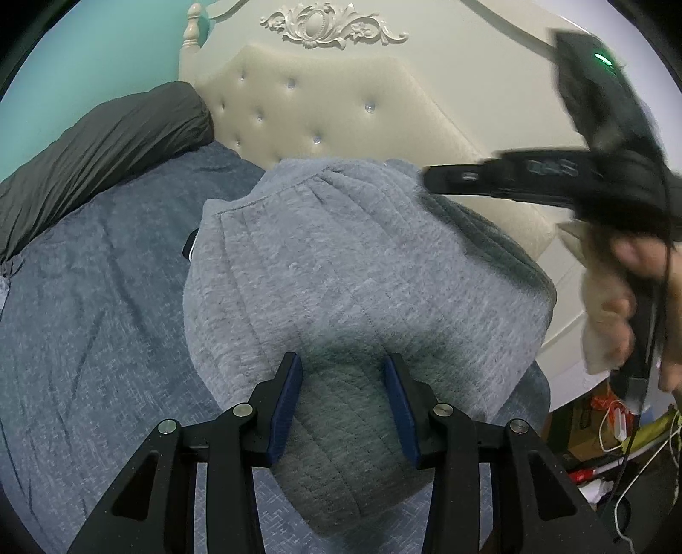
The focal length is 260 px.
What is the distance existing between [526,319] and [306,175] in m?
0.195

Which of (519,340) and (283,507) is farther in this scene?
(283,507)

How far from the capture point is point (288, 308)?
0.478ft

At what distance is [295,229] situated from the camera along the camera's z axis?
17.3cm

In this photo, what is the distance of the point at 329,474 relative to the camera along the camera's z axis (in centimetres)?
9.2

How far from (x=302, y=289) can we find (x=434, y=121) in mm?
323

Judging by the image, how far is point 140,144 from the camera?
0.466 m

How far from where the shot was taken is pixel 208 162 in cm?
58.3

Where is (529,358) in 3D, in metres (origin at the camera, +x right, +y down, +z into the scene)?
(0.128, 0.042, 0.142)

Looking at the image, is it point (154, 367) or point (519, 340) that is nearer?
point (519, 340)

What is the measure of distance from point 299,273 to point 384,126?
0.328 m

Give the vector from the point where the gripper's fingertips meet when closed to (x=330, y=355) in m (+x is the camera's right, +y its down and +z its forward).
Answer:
(-0.005, -0.004, 0.006)

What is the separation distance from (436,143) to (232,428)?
15.51 inches

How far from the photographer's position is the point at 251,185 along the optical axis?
1.777 ft

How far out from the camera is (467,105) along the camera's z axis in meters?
0.260

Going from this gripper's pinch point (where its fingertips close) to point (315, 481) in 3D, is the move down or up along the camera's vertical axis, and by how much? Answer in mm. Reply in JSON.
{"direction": "down", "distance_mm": 43}

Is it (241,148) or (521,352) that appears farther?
(241,148)

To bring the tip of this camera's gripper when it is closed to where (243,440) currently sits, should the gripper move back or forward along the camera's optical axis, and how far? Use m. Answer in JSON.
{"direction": "back", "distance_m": 0.065}

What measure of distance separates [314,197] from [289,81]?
0.418 metres

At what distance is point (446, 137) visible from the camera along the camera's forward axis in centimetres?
30.1

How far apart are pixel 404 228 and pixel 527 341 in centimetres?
11.5

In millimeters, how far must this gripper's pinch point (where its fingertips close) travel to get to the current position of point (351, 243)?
79

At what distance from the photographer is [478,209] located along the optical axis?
325mm

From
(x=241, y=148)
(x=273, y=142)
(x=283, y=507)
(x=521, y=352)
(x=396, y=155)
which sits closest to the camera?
(x=521, y=352)

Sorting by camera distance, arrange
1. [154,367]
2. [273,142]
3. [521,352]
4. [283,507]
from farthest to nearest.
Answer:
[273,142] > [154,367] > [283,507] > [521,352]

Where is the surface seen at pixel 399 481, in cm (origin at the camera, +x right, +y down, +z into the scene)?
(2.6, 8.1, 9.3)

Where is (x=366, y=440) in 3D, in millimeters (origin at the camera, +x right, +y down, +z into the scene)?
(12, 64, 105)
